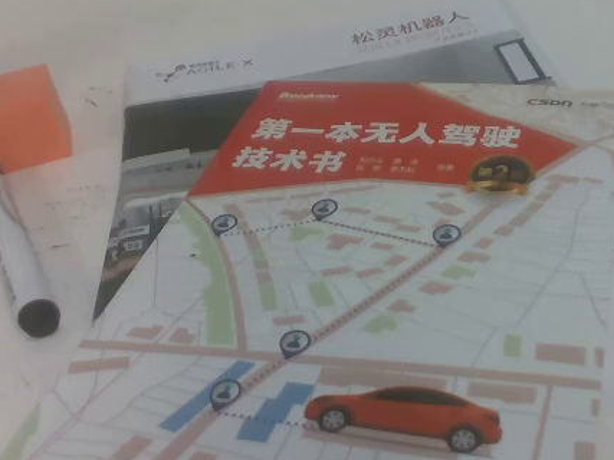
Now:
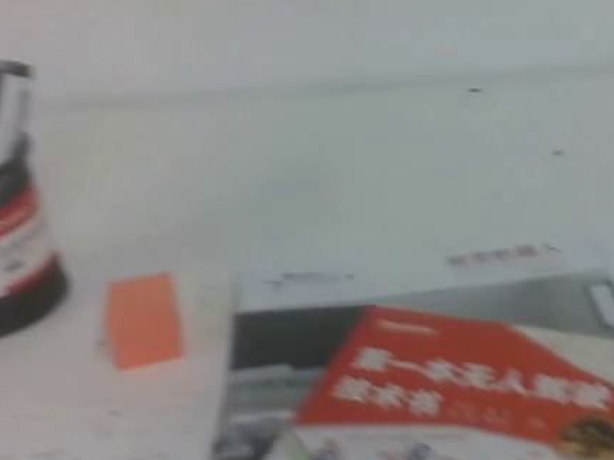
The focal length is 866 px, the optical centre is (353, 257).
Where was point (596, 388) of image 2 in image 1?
[506, 130]
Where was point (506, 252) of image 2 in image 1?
[413, 23]
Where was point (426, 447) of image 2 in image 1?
[331, 202]
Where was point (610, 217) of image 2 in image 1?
out of view
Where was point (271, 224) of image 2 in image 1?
[161, 24]
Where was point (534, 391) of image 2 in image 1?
[442, 140]
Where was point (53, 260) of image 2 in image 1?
out of view
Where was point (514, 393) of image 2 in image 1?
[421, 143]
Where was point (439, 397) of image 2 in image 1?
[343, 156]
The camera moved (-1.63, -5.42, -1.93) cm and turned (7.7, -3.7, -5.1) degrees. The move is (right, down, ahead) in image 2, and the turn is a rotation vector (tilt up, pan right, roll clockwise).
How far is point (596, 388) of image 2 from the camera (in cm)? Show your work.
Match in image 1: (506, 130)
Lens distortion: small
Corrected for the turn = (506, 130) rotated by (-7.7, 3.7, 5.1) degrees = (568, 263)
Parallax in y = 263 - 388 = -125 px
Pixels from centre = 263 - 257 = 6 px
Depth = (focal length × move down - pixels from centre × move ahead) / parallax = (866 × (-5.42) - 6 × (-1.93)) / (-125) = (-4693.72 - (-11.58)) / (-125) = -4682.14 / (-125) = 37.5 cm
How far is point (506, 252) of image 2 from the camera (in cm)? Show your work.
Match in image 1: (413, 23)
Lens distortion: small
Corrected for the turn = (413, 23) rotated by (-7.7, 3.7, 5.1) degrees = (482, 151)
Parallax in y = 151 - 252 = -101 px
Pixels from centre = 151 - 257 = -106 px
Depth = (focal length × move down - pixels from centre × move ahead) / parallax = (866 × (-5.42) - (-106) × (-1.93)) / (-101) = (-4693.72 - 204.58) / (-101) = -4898.3 / (-101) = 48.5 cm
